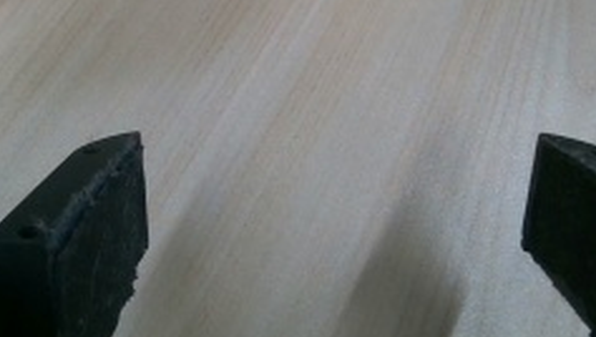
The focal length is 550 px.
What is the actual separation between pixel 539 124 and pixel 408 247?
0.157 ft

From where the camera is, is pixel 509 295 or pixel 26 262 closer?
pixel 26 262

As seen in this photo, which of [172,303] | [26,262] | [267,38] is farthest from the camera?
[267,38]

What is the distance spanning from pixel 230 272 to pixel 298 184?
25 millimetres

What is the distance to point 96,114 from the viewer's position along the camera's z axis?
0.420 feet

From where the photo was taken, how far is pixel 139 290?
4.58 inches

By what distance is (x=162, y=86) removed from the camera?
132 millimetres

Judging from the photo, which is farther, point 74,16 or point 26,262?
point 74,16

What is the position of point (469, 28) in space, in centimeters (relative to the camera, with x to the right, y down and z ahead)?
(4.6, -3.8, 14.5)

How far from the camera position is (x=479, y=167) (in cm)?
13.3

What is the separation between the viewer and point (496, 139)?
13.5 cm

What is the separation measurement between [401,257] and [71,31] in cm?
9.7

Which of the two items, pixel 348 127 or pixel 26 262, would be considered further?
pixel 348 127

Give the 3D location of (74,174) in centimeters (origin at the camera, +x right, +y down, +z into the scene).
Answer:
(-3.1, 0.1, 7.5)

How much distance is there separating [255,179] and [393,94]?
0.135 feet

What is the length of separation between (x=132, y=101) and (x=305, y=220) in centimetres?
5.0

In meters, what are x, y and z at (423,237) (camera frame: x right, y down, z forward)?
(0.029, 0.016, 0.126)

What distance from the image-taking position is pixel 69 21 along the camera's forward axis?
13.5 cm

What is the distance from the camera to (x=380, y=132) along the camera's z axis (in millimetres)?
133

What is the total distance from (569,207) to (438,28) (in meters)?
0.07

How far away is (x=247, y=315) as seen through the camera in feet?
0.38

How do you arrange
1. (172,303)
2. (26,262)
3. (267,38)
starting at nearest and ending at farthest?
1. (26,262)
2. (172,303)
3. (267,38)

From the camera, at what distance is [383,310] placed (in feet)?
0.39
